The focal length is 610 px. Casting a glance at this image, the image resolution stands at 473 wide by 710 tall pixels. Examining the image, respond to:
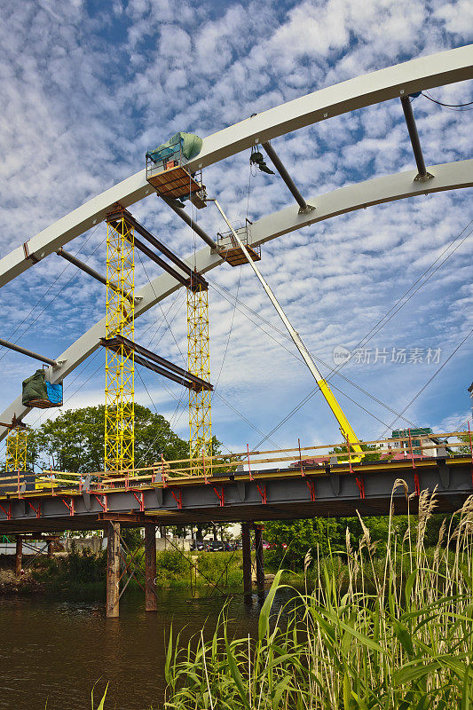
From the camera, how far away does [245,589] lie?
127 feet

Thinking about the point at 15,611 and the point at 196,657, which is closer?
the point at 196,657

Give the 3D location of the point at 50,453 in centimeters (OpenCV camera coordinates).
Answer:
(-2152, 1132, 7075)

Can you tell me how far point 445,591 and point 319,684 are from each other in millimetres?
1396

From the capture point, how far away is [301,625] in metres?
25.5

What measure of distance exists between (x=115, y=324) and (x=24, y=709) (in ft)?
109

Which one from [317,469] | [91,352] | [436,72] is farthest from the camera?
[91,352]

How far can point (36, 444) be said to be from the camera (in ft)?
234

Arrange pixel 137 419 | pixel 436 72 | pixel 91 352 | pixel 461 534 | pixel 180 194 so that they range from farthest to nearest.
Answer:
1. pixel 137 419
2. pixel 91 352
3. pixel 180 194
4. pixel 436 72
5. pixel 461 534

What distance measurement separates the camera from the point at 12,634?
77.4 feet

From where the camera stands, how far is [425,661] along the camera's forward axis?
4.60 metres

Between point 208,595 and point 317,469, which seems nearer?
point 317,469

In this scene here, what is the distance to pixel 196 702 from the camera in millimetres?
5816

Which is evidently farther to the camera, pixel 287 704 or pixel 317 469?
pixel 317 469

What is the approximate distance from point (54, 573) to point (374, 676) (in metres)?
46.0

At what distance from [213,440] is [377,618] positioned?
62.5m

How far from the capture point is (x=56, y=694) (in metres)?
14.0

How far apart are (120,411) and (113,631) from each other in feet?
64.6

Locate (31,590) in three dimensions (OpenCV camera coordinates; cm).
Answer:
(-1476, 1697, 4412)

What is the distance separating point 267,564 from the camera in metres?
49.3

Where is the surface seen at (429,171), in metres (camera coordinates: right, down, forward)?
(11.50, -10.94, 36.59)

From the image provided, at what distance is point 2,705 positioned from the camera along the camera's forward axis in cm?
1334

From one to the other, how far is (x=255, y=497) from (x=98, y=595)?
2052 centimetres
